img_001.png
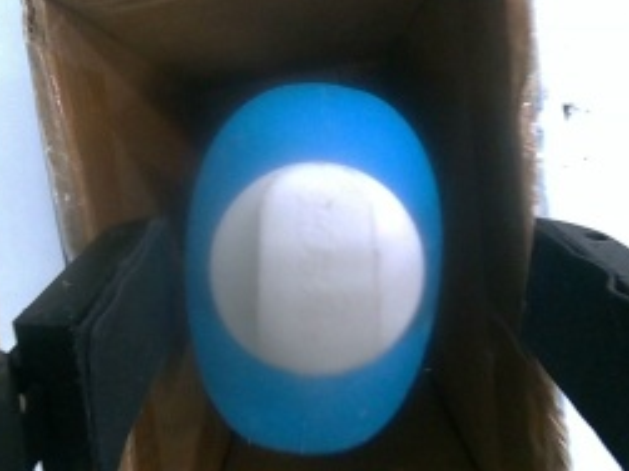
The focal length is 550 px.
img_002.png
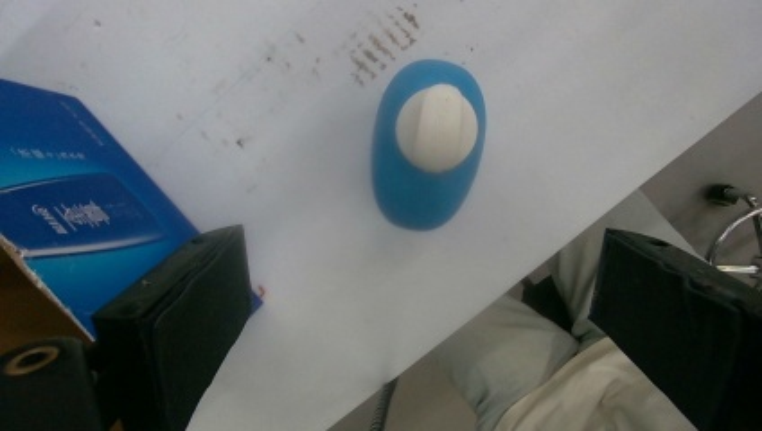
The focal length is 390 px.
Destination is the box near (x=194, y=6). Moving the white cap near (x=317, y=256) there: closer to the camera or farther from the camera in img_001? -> farther
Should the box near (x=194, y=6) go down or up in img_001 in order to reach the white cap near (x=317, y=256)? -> down
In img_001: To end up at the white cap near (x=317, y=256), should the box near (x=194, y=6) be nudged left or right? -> right
